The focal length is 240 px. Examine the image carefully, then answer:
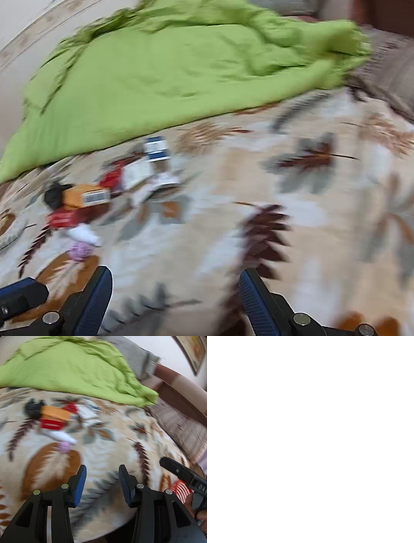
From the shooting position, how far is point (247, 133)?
1.476 feet

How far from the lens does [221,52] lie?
626 millimetres

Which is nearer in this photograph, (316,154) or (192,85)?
(316,154)

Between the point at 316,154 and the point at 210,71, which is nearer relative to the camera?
the point at 316,154

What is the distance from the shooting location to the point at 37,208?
414mm

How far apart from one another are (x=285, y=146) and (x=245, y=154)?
0.07m

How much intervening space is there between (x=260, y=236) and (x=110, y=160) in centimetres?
41.6

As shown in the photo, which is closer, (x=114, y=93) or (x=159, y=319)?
(x=159, y=319)

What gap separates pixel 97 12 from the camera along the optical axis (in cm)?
76.2

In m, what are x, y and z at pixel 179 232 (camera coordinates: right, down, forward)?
(-0.034, 0.080, 0.283)

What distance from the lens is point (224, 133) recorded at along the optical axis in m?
0.44

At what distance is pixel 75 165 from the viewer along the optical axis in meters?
0.57

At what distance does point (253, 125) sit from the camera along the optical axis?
0.47 m

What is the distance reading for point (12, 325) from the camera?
0.633ft

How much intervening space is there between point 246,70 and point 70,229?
58.0 centimetres

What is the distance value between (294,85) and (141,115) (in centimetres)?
39.0

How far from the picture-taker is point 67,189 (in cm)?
38.8

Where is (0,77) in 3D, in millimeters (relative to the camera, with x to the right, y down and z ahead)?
(-990, -525, 797)

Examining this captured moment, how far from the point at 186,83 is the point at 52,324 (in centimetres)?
62.4

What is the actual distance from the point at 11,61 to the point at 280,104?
1.17 m

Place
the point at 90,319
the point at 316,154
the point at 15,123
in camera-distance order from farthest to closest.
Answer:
the point at 15,123, the point at 316,154, the point at 90,319

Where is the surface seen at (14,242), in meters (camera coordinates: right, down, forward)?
(-0.401, 0.141, 0.359)

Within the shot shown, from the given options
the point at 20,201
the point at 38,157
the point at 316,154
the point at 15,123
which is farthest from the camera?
the point at 15,123
